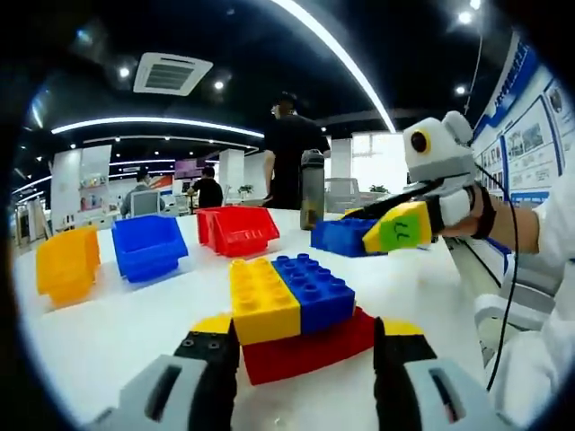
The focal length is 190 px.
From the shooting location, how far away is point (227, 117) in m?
3.507

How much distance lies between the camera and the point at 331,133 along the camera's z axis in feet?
15.888

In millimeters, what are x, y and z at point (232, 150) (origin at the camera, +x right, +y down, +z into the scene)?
(-2096, -2469, 5259)

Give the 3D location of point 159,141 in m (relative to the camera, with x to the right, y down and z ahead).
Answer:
(-3.857, -2.436, 3.725)

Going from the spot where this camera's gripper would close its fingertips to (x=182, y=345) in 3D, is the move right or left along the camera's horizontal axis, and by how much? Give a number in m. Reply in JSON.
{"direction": "left", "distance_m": 0.054}

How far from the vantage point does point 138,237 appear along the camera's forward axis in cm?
27.5

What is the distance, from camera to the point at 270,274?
0.376 ft

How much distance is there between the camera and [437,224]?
106mm

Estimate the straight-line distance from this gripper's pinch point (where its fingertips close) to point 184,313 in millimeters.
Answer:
118

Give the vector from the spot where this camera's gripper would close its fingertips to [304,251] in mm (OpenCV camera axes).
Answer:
(11, -9, 234)

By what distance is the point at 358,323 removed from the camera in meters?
0.114

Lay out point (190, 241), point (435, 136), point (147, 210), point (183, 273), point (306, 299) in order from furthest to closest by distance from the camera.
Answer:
point (147, 210) → point (190, 241) → point (183, 273) → point (435, 136) → point (306, 299)

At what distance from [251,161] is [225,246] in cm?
604.7

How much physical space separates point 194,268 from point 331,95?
384.0 centimetres

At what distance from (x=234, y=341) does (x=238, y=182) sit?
19.652 feet

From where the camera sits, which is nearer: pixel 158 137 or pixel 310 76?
pixel 310 76

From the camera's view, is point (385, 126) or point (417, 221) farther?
point (385, 126)

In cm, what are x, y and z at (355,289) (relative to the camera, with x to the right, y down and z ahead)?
(6.7, 7.2, 21.4)

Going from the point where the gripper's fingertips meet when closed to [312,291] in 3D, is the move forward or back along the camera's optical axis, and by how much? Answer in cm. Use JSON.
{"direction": "back", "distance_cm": 3.1}

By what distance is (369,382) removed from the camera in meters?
0.085

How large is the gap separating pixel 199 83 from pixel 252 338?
3.465 meters

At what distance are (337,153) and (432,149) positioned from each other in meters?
5.304

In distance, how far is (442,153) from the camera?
0.134 meters

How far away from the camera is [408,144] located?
172 mm

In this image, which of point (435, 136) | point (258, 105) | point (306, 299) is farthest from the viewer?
point (258, 105)

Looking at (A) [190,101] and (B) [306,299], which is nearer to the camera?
(B) [306,299]

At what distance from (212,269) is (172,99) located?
12.086 feet
